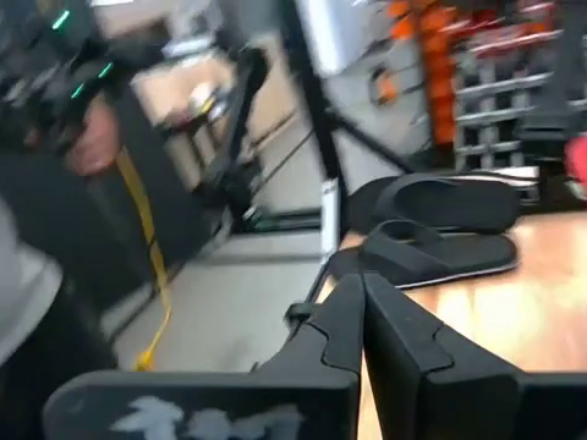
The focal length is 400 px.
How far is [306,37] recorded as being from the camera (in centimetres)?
62.1

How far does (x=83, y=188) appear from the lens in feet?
7.47

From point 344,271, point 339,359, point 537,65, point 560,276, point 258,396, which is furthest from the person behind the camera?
point 537,65

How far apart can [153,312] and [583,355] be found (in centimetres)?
233.9

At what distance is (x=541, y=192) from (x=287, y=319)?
45.8 centimetres

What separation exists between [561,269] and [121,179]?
7.872 ft

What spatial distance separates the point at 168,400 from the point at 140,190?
266.0 centimetres

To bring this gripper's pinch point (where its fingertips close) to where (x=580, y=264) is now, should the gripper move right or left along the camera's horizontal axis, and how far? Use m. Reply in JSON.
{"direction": "right", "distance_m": 0.364}

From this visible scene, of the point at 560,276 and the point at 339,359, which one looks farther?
the point at 560,276

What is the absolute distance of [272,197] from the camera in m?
3.29

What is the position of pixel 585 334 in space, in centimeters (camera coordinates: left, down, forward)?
(-32.0, 12.6, 40.8)

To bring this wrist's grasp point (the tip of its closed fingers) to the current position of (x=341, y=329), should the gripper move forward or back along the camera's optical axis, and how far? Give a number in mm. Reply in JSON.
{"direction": "back", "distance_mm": 38}

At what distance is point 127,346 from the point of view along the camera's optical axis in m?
2.17

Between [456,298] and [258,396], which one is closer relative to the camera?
[258,396]

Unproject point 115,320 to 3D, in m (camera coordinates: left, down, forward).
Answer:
(1.040, 0.592, 2.381)

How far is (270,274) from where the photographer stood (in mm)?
2377

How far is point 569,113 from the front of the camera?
54.3cm

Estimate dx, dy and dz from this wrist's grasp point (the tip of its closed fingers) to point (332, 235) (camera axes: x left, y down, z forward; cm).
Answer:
(-5.3, 0.9, 61.2)

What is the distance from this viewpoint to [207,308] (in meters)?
2.25

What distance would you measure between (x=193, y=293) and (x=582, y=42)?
2270 mm

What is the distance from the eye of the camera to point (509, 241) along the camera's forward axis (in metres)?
0.56

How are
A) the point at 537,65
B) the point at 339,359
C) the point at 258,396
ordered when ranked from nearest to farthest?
1. the point at 258,396
2. the point at 339,359
3. the point at 537,65

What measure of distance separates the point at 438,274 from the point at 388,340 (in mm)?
512

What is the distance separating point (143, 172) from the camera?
2.52m

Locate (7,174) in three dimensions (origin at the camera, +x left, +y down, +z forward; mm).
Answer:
(1382, -223, 1999)

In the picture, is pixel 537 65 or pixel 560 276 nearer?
pixel 560 276

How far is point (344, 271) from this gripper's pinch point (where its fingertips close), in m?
0.53
